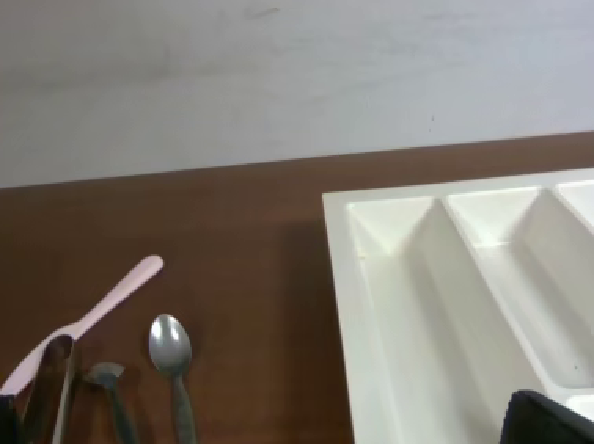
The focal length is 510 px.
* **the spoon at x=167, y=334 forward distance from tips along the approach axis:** 20.0 cm
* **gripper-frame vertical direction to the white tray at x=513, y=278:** down
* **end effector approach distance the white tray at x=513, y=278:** 26.0 cm
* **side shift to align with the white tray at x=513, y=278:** right: 18.5 cm
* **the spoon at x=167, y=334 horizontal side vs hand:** left
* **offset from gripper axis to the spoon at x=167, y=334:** left: 6.4 cm, down: 12.8 cm
